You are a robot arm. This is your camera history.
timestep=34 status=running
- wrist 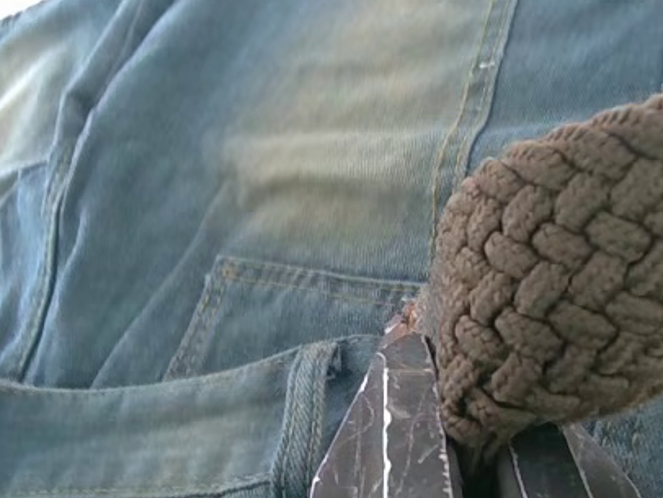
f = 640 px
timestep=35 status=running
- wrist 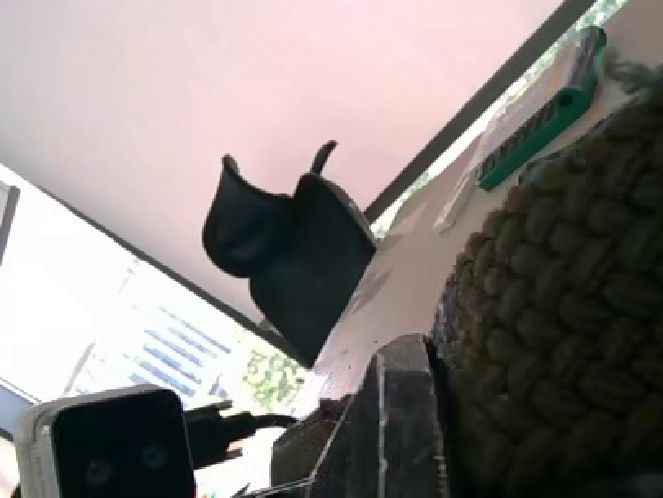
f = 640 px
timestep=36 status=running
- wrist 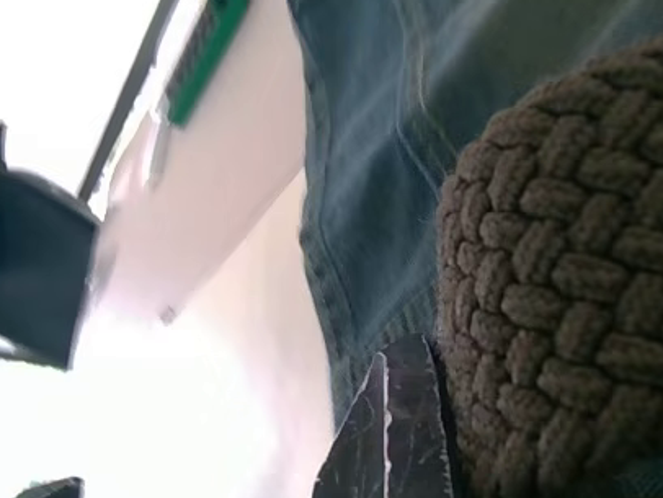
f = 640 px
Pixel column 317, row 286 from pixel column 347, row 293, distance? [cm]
2.2 cm
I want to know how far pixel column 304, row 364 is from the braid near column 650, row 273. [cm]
20.3 cm
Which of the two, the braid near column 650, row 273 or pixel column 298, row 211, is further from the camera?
pixel column 298, row 211
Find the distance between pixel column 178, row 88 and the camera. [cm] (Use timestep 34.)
31.4 cm
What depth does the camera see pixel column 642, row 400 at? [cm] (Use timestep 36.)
5.2 cm
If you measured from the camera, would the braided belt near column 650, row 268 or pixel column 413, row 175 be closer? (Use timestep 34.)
the braided belt near column 650, row 268
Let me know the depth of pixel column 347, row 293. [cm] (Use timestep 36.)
22.4 cm
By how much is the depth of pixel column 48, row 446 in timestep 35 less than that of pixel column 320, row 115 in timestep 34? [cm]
8.2 cm
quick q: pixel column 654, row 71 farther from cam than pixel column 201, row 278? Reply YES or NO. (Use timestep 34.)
NO
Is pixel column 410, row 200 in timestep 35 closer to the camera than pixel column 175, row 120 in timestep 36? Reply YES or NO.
NO
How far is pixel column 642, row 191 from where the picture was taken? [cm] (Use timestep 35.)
6.2 cm
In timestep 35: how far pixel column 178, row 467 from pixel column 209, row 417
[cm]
2.4 cm
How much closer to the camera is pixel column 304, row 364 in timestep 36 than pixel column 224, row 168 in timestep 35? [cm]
79.8 cm
